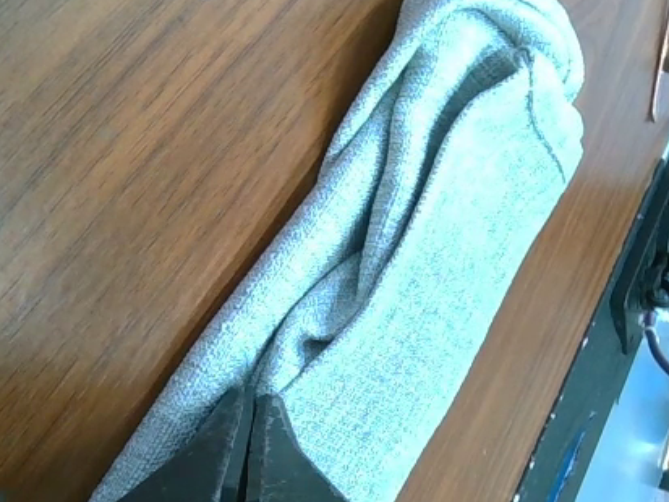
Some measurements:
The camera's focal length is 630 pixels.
What's the range from the camera to the spot at (x=345, y=174)?
~6.2 in
What's the range from the camera to the spot at (x=141, y=20)?
~4.6 in
What's the range from the camera to the spot at (x=88, y=374)?
~4.6 in
What's the range from the camera to the spot at (x=488, y=156)?
~7.0 in
What's the range from the camera to the spot at (x=334, y=162)?
~6.4 in
What's the range from the camera to the spot at (x=323, y=337)?
~6.0 in
Where along the depth axis is the spot at (x=269, y=438), counting from the camera?
~4.2 in
how far is it the spot at (x=323, y=337) to the spot at (x=269, y=438)
~1.8 in
